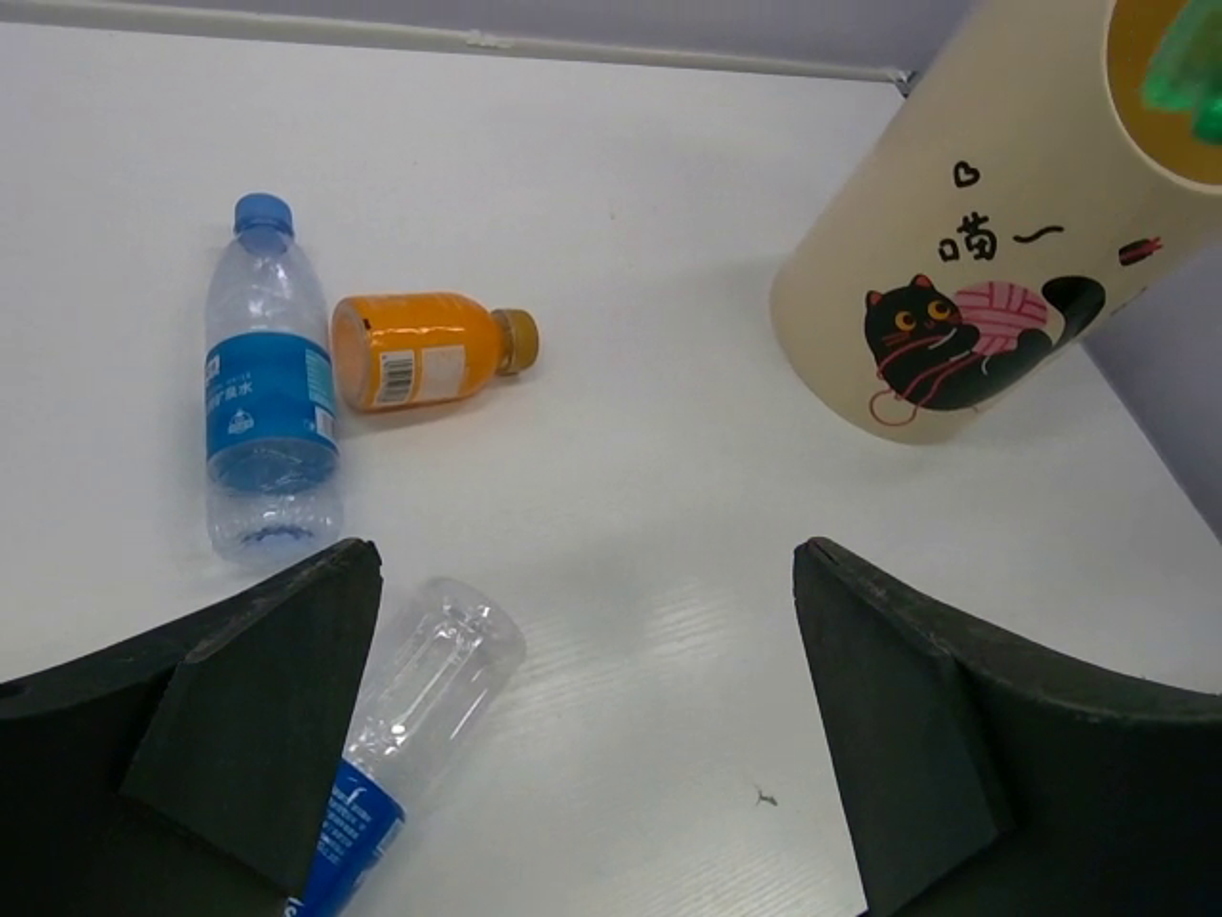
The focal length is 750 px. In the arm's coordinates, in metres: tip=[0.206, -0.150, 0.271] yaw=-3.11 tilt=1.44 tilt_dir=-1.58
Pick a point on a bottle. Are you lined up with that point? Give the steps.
Bottle: pixel (273, 457)
Going straight down, the gripper lands at: (438, 768)
Gap right in the picture ≈ -0.100 m
Gap up in the picture ≈ 0.128 m
Picture right, in the arm's axes = (cos(yaw), sin(yaw)) = (cos(-3.11), sin(-3.11)) = (-1.000, -0.032)
Picture up, in the arm's axes = (-sin(yaw), cos(yaw)) = (0.032, -1.000)
Move = gap right × picture right + gap up × picture up = -0.100 × (-1.000, -0.032) + 0.128 × (0.032, -1.000) = (0.104, -0.125) m
Target = tip + move = (0.206, -0.150) + (0.104, -0.125) = (0.310, -0.275) m
Distance to move = √(0.104² + (-0.125)²) = 0.163 m
Lined up (within 0.02 m)? 0.163 ≥ 0.02, so no
